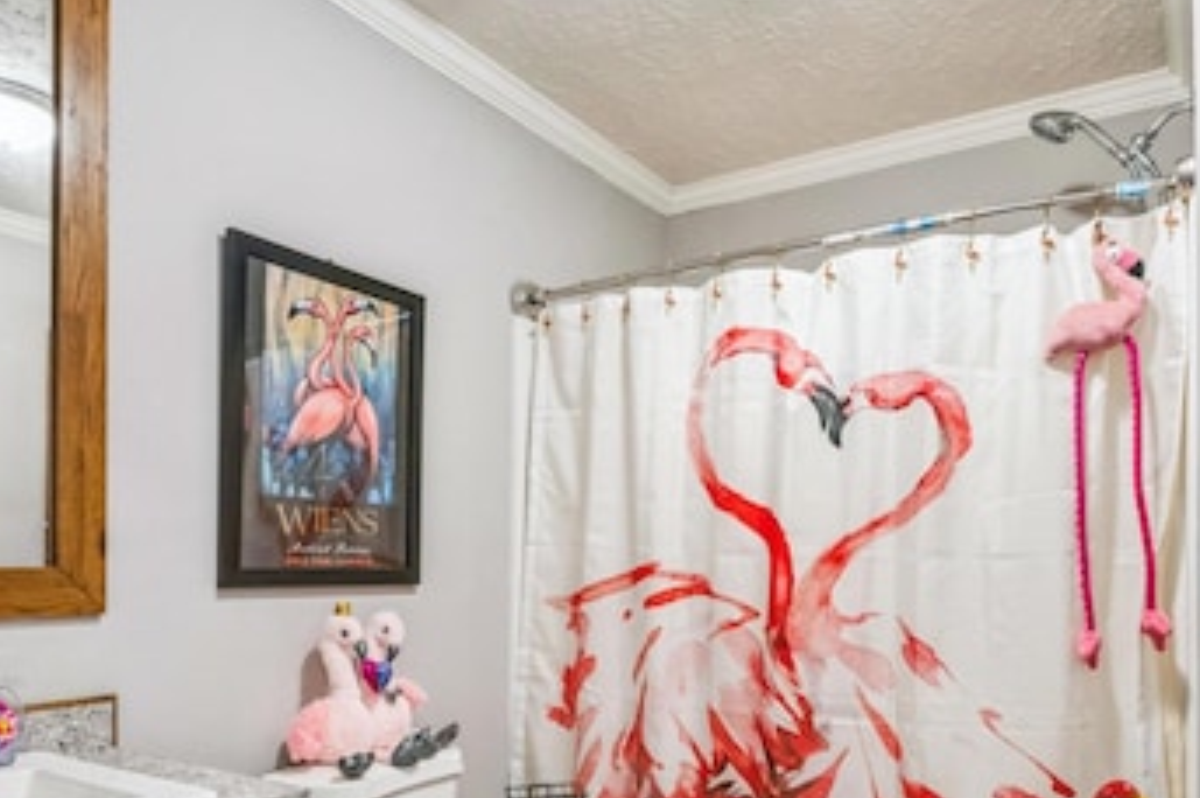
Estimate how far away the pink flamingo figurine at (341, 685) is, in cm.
175.6
